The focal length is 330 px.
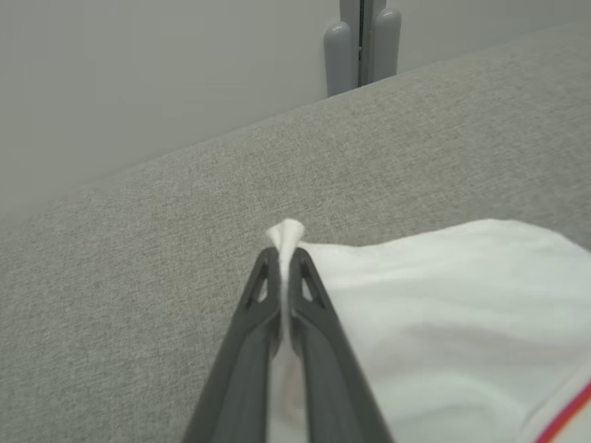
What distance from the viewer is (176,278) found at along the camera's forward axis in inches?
6.03

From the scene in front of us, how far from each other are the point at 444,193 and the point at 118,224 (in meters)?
0.168

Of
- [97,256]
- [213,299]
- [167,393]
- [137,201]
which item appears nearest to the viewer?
[167,393]

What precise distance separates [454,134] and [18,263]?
245mm

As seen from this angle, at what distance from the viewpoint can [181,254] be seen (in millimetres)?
161

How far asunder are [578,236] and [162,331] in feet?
0.591

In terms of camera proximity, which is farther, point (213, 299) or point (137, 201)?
point (137, 201)

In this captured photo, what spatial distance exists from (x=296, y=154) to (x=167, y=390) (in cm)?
13.2

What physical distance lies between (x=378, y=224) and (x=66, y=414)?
0.497ft

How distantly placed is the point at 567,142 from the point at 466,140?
49 millimetres

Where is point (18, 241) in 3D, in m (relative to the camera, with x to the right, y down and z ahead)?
(-0.157, 0.011, 0.185)

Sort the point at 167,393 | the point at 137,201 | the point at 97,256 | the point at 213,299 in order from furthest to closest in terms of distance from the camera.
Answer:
the point at 137,201 > the point at 97,256 > the point at 213,299 > the point at 167,393

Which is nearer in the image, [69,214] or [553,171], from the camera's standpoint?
[553,171]

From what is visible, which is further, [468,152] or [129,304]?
[468,152]

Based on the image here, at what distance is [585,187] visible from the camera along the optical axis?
0.151 meters

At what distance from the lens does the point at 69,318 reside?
0.149 m

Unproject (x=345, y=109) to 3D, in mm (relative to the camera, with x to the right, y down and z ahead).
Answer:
(31, -69, 210)

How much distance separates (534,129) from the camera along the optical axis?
176 mm

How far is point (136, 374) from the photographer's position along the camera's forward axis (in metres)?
0.130

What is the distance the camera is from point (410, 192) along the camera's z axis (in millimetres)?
163

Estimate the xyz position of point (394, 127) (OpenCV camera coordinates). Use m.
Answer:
(0.057, -0.053, 0.193)

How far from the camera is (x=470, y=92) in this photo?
0.669 feet

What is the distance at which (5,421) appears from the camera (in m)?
0.126
